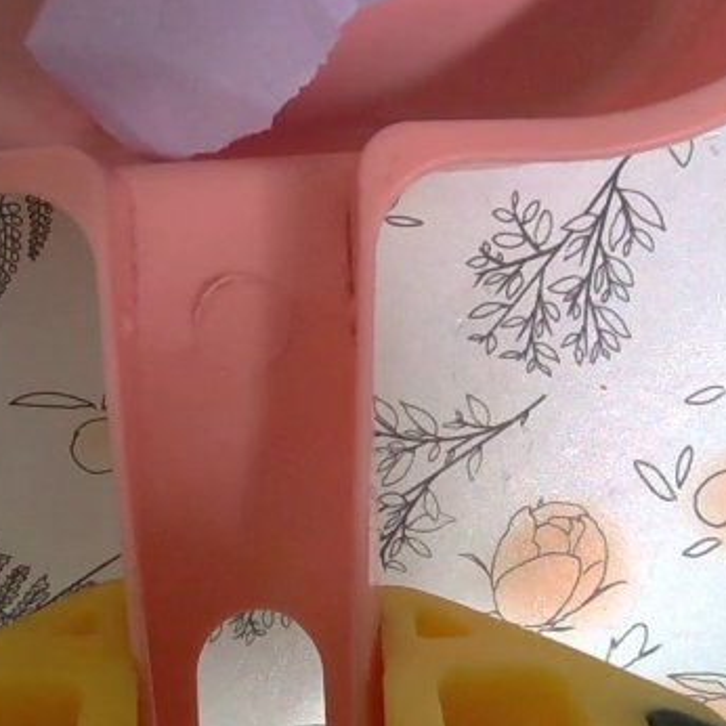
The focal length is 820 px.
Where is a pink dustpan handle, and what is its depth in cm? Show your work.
Pixel: (229, 259)
Edge pixels: (123, 498), (366, 493)
Size in pixels = √((366 - 123)² + (498 - 493)²) = 243 px
True size ≈ 2.3 cm
Depth = focal length · true size / size in pixels = 820 · 2.3 / 243 = 7.8 cm
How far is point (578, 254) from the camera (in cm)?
11.0
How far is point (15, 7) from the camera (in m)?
0.11
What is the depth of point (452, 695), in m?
0.07
